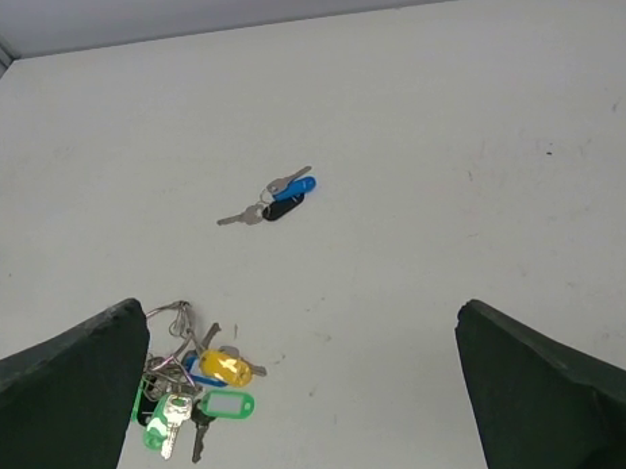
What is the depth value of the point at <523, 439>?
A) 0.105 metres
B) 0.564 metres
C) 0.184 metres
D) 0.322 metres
A) 0.105 metres
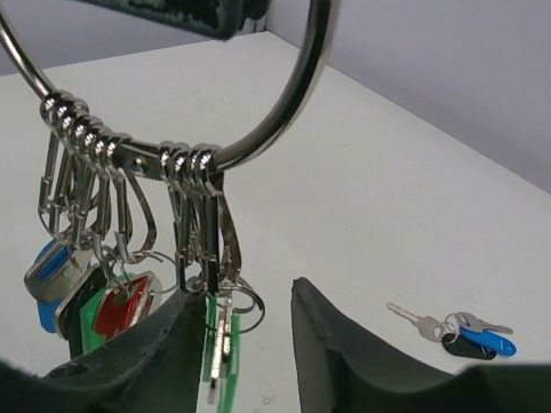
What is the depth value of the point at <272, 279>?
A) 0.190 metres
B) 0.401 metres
B) 0.401 metres
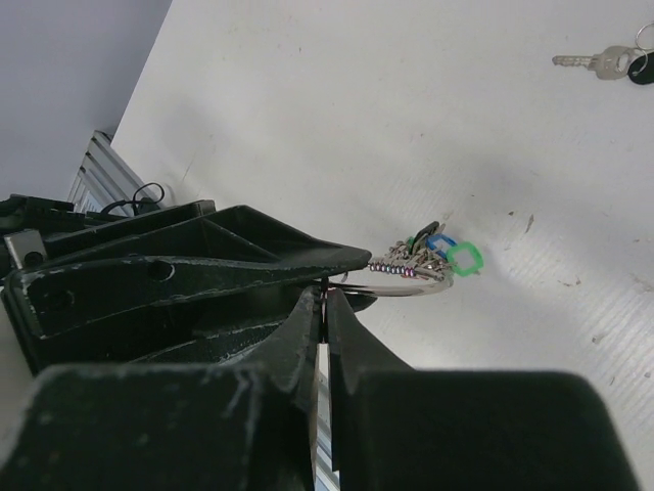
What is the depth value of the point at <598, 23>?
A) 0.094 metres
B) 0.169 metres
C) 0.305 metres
C) 0.305 metres
